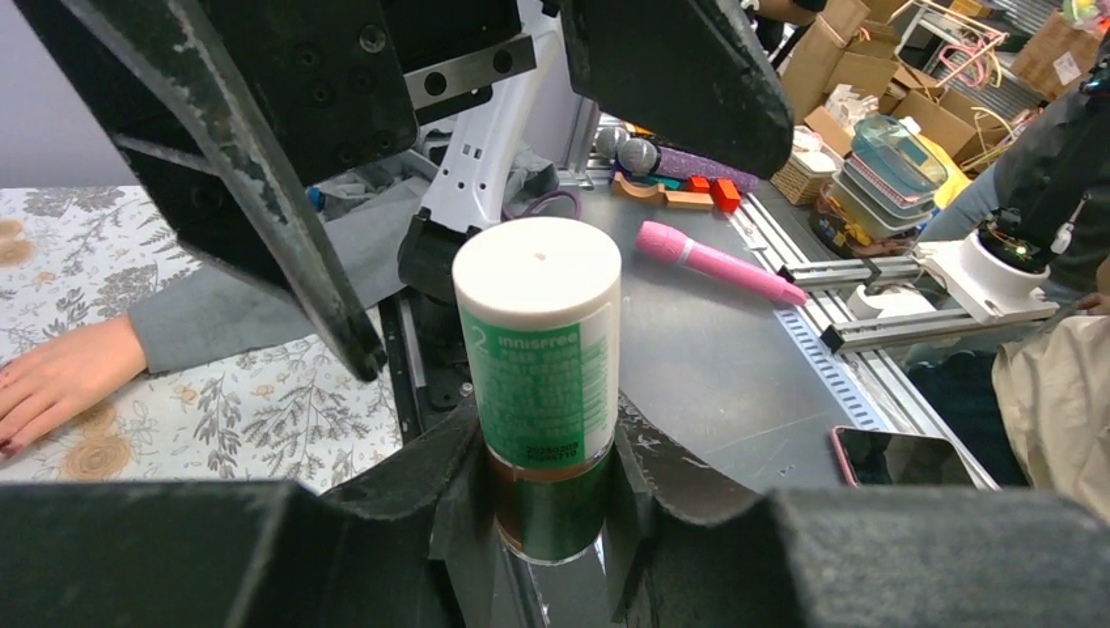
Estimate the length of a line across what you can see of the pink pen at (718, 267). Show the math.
Real span ≈ 22.8 cm
Opposite edges: (639, 231), (799, 304)
Span in pixels = √((799 − 639)² + (304 − 231)²) = 176 px
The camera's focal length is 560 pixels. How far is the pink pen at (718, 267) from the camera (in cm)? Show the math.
Distance from the camera = focal length × real span / span in pixels = 560 × 22.8 / 176 = 72.5 cm
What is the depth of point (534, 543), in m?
0.109
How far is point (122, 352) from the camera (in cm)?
47.4
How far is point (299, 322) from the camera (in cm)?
56.5
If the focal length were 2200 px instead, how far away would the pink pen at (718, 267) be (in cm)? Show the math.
Distance from the camera = focal length × real span / span in pixels = 2200 × 22.8 / 176 = 285.0 cm
